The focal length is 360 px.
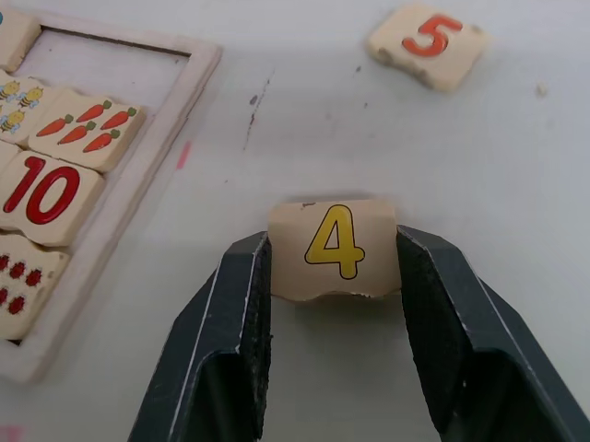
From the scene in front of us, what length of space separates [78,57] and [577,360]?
0.195 m

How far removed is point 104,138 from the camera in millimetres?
123

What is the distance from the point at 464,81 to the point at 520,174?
0.038m

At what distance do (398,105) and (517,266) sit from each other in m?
0.062

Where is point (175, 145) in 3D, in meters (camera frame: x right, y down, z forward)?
(-0.041, -0.026, 0.125)

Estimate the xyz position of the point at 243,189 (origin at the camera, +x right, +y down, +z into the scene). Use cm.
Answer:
(-1.6, -1.0, 11.6)

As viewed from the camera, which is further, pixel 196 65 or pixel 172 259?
pixel 196 65

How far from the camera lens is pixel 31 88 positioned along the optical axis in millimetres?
136

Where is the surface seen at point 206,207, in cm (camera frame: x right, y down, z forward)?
(-2.8, -0.4, 11.5)

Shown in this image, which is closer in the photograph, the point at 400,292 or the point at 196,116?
the point at 400,292

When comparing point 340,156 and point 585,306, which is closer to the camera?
point 585,306

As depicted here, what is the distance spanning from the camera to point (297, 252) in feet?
0.320

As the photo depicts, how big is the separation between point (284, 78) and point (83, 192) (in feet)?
0.259

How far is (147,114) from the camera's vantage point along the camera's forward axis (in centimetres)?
13.0

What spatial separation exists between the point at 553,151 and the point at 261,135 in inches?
3.61

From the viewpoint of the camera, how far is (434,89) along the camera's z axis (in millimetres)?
121

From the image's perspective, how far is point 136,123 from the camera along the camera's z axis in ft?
0.415

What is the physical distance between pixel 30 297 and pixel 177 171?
5.7 cm

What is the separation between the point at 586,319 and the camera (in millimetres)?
89

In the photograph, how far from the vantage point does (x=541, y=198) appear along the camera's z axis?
103 mm

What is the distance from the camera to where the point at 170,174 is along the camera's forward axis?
0.121 m
